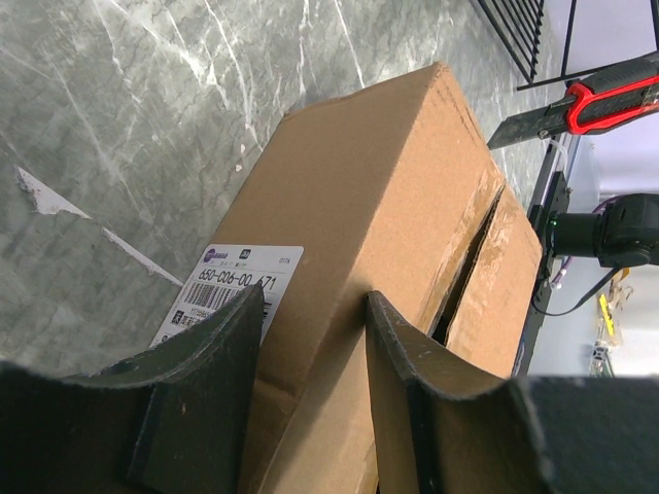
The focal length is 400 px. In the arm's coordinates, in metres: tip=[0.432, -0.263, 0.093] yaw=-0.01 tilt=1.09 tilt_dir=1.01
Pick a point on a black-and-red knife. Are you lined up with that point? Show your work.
Black-and-red knife: pixel (614, 97)
Where the gripper would land if lowered straight down: (312, 297)
Error right in the picture ≈ 0.144 m
Error up in the picture ≈ 0.094 m
Picture right, in the arm's axes = (cos(yaw), sin(yaw)) = (cos(-0.01), sin(-0.01)) = (1.000, -0.010)
Picture up, in the arm's axes = (-sin(yaw), cos(yaw)) = (0.010, 1.000)
Move = error right * picture right + error up * picture up = 0.144 * (1.000, -0.010) + 0.094 * (0.010, 1.000) = (0.145, 0.093) m
New position = tip + move = (0.432, -0.263) + (0.145, 0.093) = (0.577, -0.170) m
Distance to move = sqrt(0.145^2 + 0.093^2) = 0.172 m
Lined up (within 0.02 m)? 0.172 >= 0.02, so no
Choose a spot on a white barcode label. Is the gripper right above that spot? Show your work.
White barcode label: pixel (228, 268)
Where the gripper would land if lowered straight down: (312, 297)
Error right in the picture ≈ -0.003 m
Error up in the picture ≈ 0.008 m
Picture right, in the arm's axes = (cos(yaw), sin(yaw)) = (cos(-0.01), sin(-0.01)) = (1.000, -0.010)
Picture up, in the arm's axes = (-sin(yaw), cos(yaw)) = (0.010, 1.000)
Move = error right * picture right + error up * picture up = -0.003 * (1.000, -0.010) + 0.008 * (0.010, 1.000) = (-0.003, 0.008) m
New position = tip + move = (0.432, -0.263) + (-0.003, 0.008) = (0.429, -0.255) m
Distance to move = sqrt((-0.003)^2 + 0.008^2) = 0.009 m
Lined up (within 0.02 m)? 0.009 < 0.02, so yes
